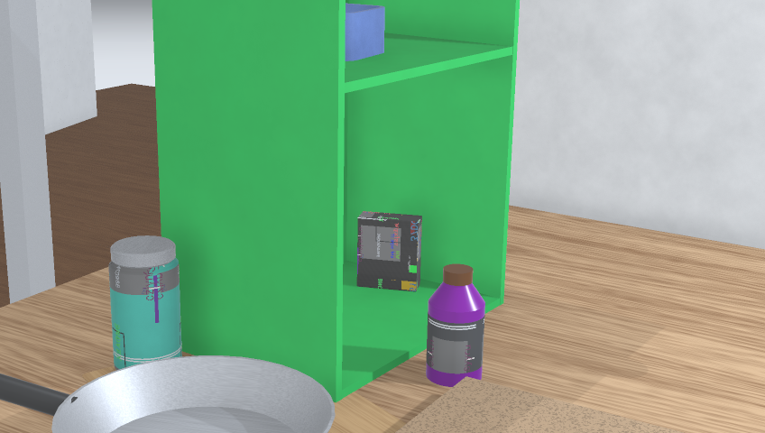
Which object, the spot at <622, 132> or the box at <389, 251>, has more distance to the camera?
The spot at <622, 132>
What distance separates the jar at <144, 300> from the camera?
1.09 m
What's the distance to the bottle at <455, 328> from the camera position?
1.10 m
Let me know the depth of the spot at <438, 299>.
1.11 m
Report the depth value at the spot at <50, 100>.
5.66 m
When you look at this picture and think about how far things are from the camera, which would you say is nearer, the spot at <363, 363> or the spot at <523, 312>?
The spot at <363, 363>
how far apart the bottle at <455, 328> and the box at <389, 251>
0.26 m
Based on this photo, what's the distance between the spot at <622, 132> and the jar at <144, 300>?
0.83 m
